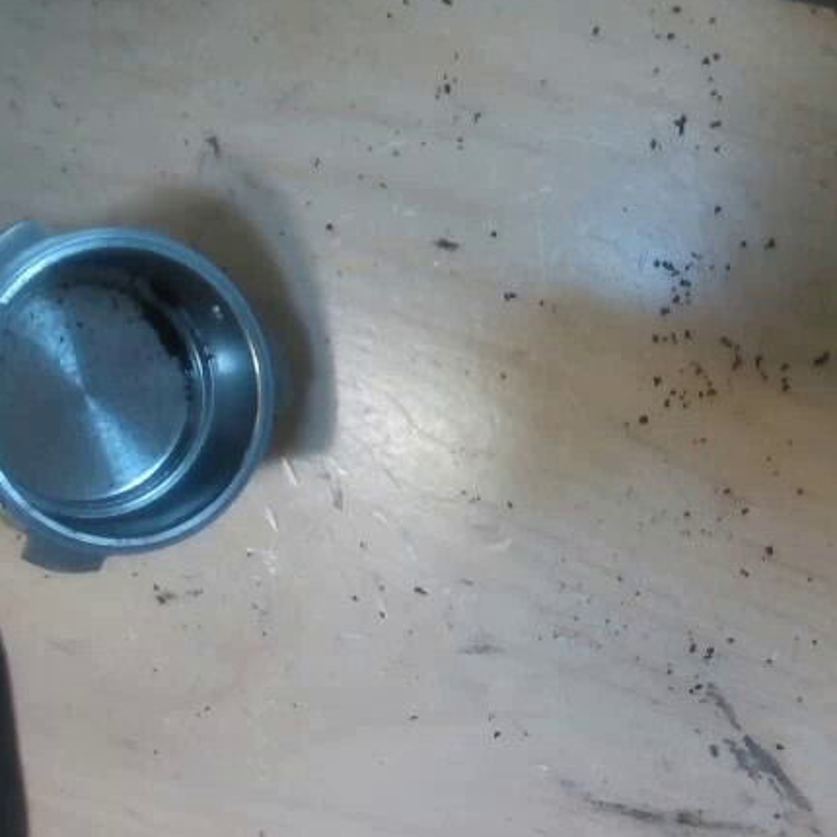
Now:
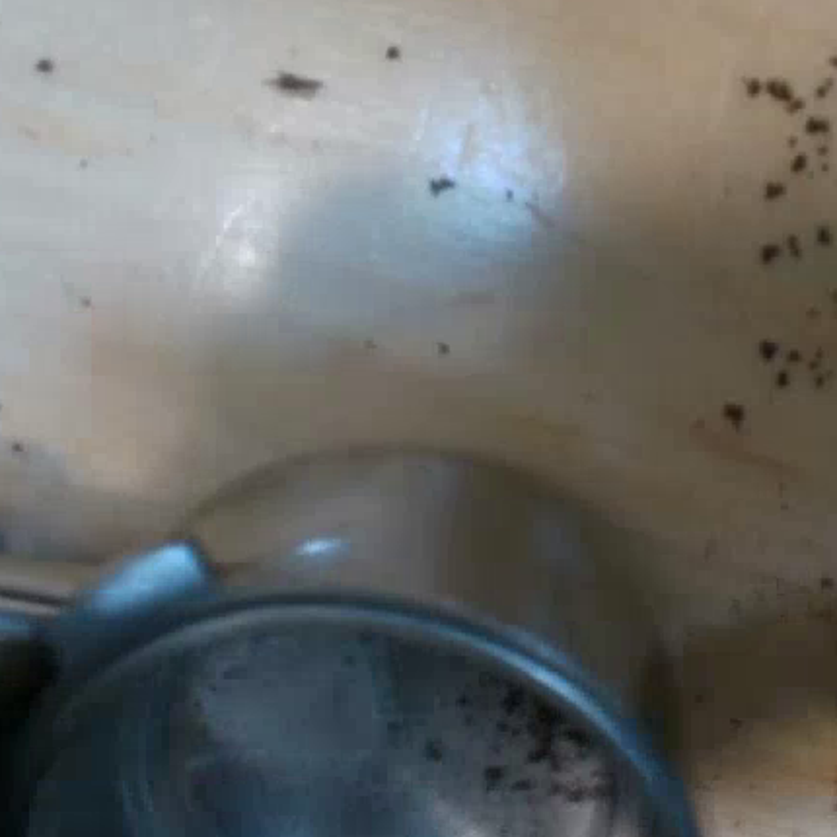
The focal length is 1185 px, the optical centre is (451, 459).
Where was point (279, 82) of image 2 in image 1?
[439, 243]
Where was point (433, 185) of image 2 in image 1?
[505, 296]
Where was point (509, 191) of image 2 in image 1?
[542, 302]
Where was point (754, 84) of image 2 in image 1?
[658, 261]
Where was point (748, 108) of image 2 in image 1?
[655, 272]
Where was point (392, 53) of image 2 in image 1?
[493, 234]
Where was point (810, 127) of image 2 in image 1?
[683, 283]
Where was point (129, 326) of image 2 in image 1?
[348, 355]
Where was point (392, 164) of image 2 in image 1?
[488, 285]
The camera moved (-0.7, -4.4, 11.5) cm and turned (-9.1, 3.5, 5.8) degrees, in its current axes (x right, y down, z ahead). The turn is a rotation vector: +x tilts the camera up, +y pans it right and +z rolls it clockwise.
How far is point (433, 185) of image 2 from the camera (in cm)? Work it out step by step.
Same point in image 1: (505, 296)
Lens distortion: small
With the camera's turn undone = (505, 296) rotated by (9.1, -3.5, -5.8) degrees = (406, 98)
Parallax in y = 98 − 185 = -87 px
Pixels from centre = 98 − 459 = -361 px
Depth = (focal length × move down − pixels from centre × move ahead) ÷ parallax = (1185 × (-4.4) − (-361) × 11.5) ÷ (-87) = (-5214 − (-4151.5)) ÷ (-87) = -1062.5 ÷ (-87) = 12.2 cm
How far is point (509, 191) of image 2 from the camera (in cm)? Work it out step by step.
Same point in image 1: (542, 302)
Lens distortion: small
With the camera's turn undone = (542, 302) rotated by (9.1, -3.5, -5.8) degrees = (445, 100)
Parallax in y = 100 − 191 = -91 px
Pixels from centre = 100 − 459 = -359 px
Depth = (focal length × move down − pixels from centre × move ahead) ÷ parallax = (1185 × (-4.4) − (-359) × 11.5) ÷ (-91) = (-5214 − (-4128.5)) ÷ (-91) = -1085.5 ÷ (-91) = 11.9 cm
